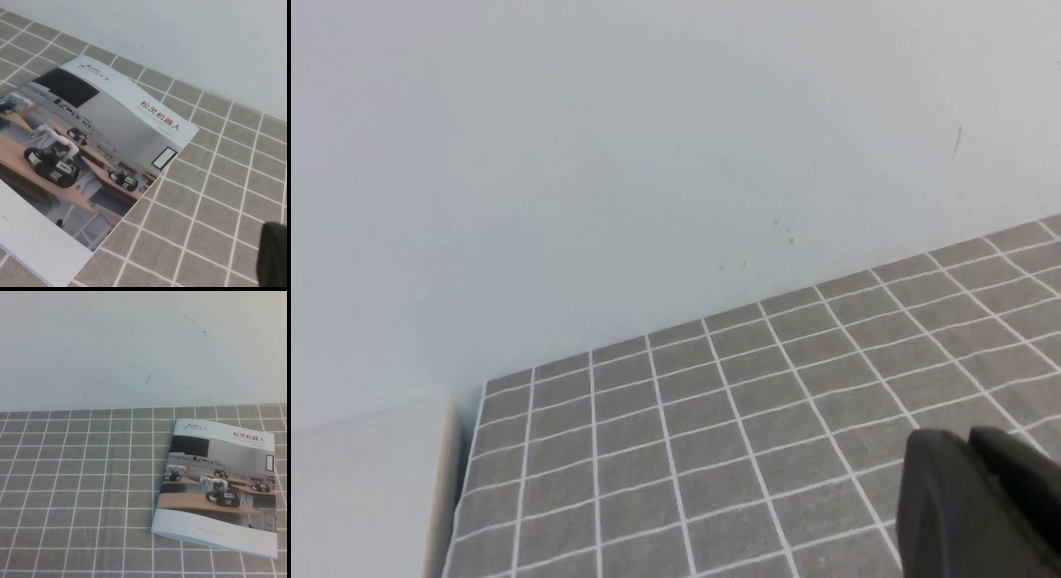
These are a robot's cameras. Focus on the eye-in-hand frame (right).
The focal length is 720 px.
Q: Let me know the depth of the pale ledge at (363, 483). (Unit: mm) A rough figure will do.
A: 539 millimetres.
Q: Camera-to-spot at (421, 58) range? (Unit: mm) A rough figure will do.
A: 497 millimetres.
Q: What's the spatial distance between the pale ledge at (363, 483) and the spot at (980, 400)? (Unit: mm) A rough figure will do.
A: 433 millimetres.
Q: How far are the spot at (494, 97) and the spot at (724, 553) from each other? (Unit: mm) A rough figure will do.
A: 344 millimetres.
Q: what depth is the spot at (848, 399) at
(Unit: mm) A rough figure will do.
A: 488 millimetres.
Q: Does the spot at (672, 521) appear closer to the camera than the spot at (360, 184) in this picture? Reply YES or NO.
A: YES.
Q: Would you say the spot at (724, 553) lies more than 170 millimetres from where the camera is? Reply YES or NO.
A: YES.
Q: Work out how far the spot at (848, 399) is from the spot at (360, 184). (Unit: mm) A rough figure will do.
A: 378 millimetres.
